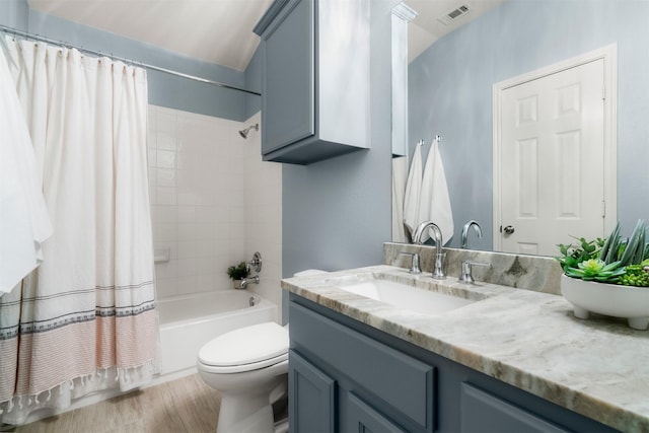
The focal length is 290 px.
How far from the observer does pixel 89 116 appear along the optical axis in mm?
1681

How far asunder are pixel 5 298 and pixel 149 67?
1.50m

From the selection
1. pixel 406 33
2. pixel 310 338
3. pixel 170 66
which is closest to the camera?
pixel 310 338

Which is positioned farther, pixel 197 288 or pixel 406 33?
pixel 197 288

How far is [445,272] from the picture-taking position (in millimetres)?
1090

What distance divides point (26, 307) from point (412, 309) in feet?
6.22

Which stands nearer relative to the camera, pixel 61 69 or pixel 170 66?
pixel 61 69

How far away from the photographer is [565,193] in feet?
2.69

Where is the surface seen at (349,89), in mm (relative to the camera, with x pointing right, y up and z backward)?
(117, 598, -1363)

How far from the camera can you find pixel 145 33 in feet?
7.58

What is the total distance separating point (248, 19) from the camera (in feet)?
7.66

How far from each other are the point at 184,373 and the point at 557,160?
2.35m

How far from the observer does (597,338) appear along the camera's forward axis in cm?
52

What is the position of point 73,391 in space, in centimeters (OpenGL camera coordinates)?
(-140, -98, -162)

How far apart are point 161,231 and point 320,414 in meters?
2.22

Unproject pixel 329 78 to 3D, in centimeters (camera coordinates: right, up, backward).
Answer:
(2, 61, -129)

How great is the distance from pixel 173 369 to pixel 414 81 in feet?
7.36

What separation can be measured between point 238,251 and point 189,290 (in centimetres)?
56

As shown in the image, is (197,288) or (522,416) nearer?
(522,416)

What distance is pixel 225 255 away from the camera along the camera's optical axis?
281cm

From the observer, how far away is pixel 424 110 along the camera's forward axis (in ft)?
3.98

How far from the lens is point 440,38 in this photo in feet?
3.78

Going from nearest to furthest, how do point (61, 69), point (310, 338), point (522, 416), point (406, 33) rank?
point (522, 416), point (310, 338), point (406, 33), point (61, 69)
